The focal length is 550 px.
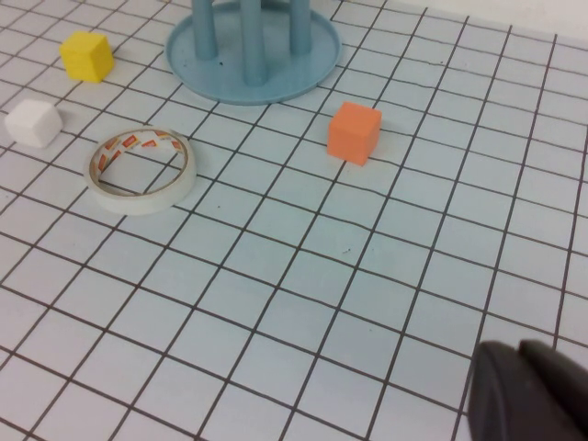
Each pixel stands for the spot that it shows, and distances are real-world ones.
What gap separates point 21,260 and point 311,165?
24.8 cm

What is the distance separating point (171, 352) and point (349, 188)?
201 mm

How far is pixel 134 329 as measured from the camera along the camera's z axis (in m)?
0.392

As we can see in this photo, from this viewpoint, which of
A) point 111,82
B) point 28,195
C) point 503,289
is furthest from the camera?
point 111,82

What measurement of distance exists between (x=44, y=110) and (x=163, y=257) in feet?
0.623

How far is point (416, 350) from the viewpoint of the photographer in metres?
0.378

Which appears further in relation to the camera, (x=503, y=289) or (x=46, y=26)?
(x=46, y=26)

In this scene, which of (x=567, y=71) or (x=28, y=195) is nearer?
(x=28, y=195)

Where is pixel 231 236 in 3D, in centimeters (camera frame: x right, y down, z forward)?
(-4.5, 0.7, 44.4)

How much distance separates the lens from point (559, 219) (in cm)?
45.2

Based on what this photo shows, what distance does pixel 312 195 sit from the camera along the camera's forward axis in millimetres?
471

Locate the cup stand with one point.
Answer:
[253, 55]

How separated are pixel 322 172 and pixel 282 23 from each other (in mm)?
241

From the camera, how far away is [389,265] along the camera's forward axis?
42.3 centimetres

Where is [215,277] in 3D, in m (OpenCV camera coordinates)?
(-0.054, 0.038, 0.419)

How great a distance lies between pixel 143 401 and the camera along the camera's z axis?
1.179 feet

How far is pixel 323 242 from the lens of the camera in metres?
0.438

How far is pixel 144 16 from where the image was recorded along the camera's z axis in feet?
2.134
